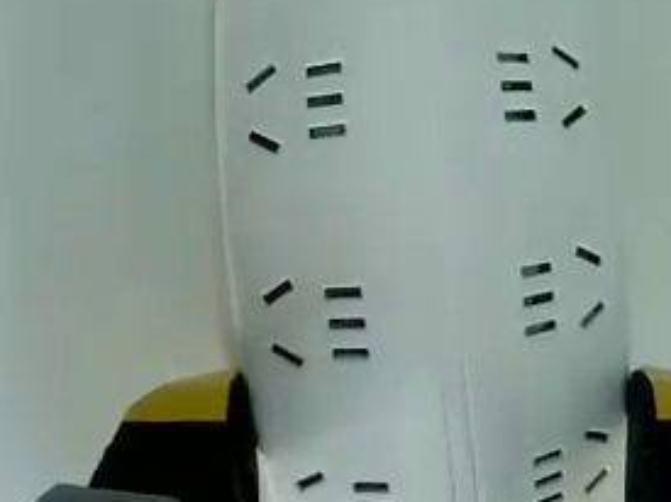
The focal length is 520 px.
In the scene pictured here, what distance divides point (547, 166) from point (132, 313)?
4.55 inches

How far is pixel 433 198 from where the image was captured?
104 mm

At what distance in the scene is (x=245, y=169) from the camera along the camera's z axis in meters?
0.11

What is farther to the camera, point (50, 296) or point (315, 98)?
point (50, 296)

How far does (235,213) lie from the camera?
0.378ft

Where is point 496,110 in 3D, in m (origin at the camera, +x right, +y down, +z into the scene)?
(0.034, -0.030, 0.103)

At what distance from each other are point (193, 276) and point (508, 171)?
3.32 inches

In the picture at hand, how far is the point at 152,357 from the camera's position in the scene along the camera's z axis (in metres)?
0.14

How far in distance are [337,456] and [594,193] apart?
0.276 feet

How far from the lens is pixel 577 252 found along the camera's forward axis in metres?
0.11

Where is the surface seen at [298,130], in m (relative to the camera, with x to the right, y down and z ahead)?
(-0.008, -0.026, 0.109)

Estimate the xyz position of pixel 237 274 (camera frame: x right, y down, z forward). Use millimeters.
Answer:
(-22, 6, 115)

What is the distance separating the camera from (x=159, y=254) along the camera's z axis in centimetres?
13.6

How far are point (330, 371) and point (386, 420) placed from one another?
0.02 metres

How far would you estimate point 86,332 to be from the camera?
5.58 inches

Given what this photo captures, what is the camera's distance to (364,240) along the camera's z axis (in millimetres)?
107

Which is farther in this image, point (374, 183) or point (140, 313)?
point (140, 313)

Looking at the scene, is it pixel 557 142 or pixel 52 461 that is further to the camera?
pixel 52 461

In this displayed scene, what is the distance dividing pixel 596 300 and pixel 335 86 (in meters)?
0.08

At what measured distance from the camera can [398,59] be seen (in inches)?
4.07

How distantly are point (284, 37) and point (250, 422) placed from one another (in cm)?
8.5
